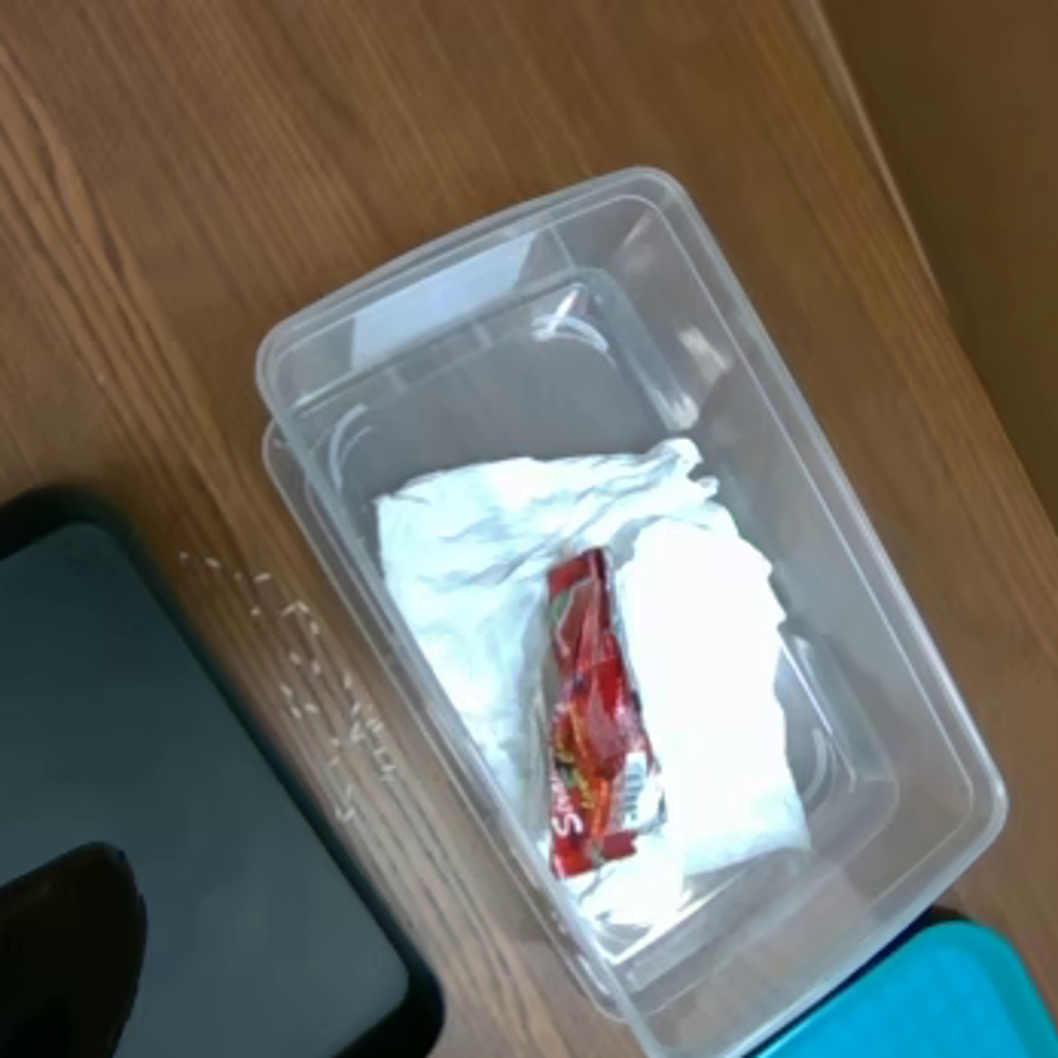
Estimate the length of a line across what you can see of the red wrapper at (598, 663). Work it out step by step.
Actual size ≈ 13.0 cm
Opposite edges: (593, 553), (608, 861)
Size in pixels = sqrt((608 - 593)^2 + (861 - 553)^2) = 308 px
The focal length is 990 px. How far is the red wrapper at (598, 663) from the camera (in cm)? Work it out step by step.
Distance = focal length * actual size / size in pixels = 990 * 13.0 / 308 = 41.8 cm
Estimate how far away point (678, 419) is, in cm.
48.6
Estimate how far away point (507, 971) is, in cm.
44.6
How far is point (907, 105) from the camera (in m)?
0.543
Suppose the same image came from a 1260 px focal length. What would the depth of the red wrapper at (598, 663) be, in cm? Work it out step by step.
Distance = focal length * actual size / size in pixels = 1260 * 13.0 / 308 = 53.2 cm
